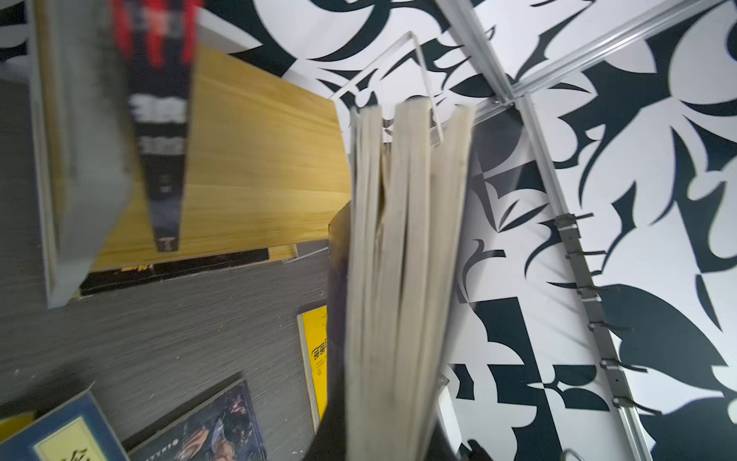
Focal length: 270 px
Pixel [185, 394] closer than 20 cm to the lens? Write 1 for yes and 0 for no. 0
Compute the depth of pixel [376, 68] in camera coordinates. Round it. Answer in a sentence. It's roughly 49 cm from the lens.
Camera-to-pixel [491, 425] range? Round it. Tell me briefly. Maybe 75 cm.
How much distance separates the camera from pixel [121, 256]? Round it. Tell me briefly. Estimated at 18 cm.
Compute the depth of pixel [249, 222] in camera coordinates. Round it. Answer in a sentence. Its depth is about 26 cm.
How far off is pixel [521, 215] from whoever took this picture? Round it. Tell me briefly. Maybe 68 cm.
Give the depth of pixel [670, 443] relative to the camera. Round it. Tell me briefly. About 54 cm from the camera.
